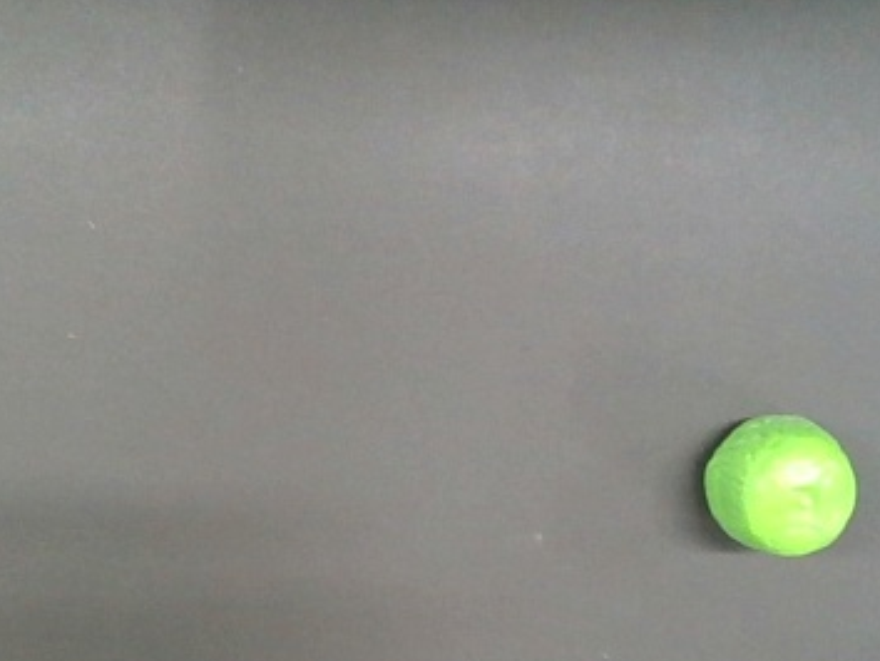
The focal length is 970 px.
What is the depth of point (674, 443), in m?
0.555
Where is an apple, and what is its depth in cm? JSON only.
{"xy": [781, 488], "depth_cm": 48.6}
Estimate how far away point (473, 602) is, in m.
0.576
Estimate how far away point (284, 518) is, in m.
0.566
